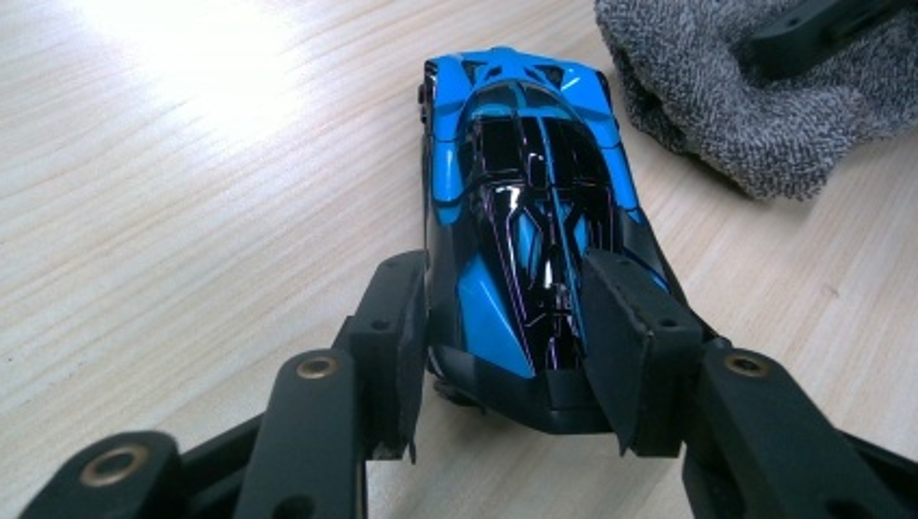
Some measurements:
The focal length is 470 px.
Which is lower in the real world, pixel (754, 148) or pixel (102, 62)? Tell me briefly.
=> Pixel (102, 62) is lower.
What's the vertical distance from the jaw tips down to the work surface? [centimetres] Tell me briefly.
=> I'd estimate 2.8cm.
